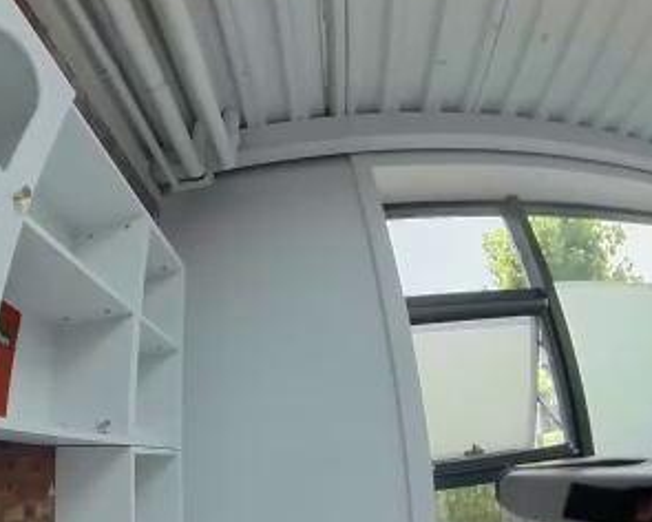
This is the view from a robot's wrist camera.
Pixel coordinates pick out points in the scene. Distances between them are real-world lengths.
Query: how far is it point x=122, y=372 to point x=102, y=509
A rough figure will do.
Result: 33 centimetres
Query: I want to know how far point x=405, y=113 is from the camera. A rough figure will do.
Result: 203 centimetres
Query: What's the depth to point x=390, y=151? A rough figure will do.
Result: 201 centimetres
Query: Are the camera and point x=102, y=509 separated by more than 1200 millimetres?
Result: No
